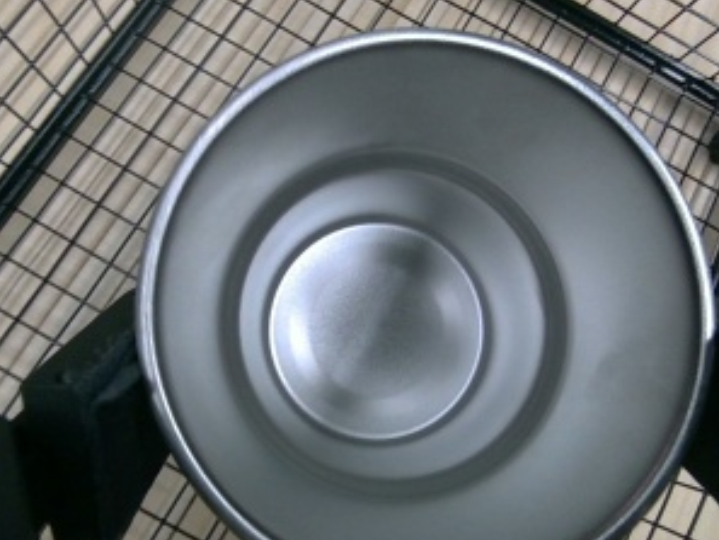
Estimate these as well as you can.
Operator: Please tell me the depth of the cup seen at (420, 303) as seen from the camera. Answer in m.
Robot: About 0.099 metres.
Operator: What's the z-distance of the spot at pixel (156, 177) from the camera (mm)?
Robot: 166 millimetres or so.
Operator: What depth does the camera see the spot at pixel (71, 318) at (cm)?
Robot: It's about 15.1 centimetres away.
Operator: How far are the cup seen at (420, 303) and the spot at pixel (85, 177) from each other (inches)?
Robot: Straight line: 4.8 inches.
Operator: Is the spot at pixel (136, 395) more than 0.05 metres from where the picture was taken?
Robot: Yes.
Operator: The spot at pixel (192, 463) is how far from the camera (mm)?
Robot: I'd estimate 64 millimetres.
